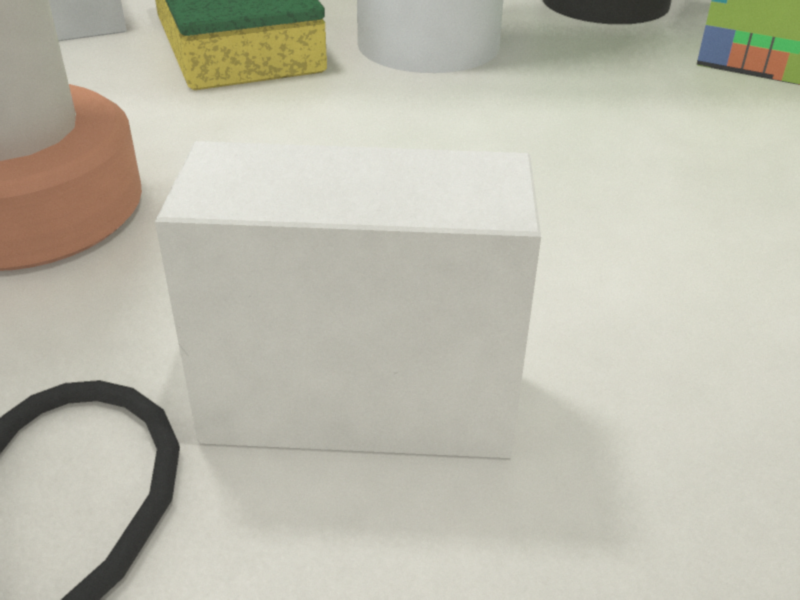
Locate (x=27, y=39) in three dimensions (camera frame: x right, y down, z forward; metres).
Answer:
(-0.120, -0.084, 0.280)

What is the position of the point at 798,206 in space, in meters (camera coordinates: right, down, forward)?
(0.157, -0.037, 0.343)

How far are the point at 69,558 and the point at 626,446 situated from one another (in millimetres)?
149

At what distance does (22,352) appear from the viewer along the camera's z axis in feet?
0.886

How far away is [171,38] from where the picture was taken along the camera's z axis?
44.3 centimetres

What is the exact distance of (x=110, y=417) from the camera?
0.249 meters

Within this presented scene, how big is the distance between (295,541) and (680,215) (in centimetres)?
20.3

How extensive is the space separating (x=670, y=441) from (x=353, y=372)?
3.68 inches

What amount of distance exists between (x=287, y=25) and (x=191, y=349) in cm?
24.3

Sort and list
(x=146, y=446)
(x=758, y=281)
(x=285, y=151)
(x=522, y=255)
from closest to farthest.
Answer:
(x=522, y=255) < (x=285, y=151) < (x=146, y=446) < (x=758, y=281)

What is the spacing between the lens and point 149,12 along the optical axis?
498mm

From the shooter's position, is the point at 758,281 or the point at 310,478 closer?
the point at 310,478

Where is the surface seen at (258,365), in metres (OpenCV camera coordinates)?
(-0.036, 0.017, 0.221)

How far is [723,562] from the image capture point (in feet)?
0.700

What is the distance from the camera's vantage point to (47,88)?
0.293 metres

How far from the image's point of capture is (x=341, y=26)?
1.592 feet

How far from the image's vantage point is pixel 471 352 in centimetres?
21.5

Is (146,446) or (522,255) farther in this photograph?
(146,446)

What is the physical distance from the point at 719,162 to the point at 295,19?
0.205 metres

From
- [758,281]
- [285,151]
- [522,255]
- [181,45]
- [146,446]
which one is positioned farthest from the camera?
[181,45]

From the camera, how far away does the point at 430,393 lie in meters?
0.224

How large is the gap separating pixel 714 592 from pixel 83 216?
0.230m
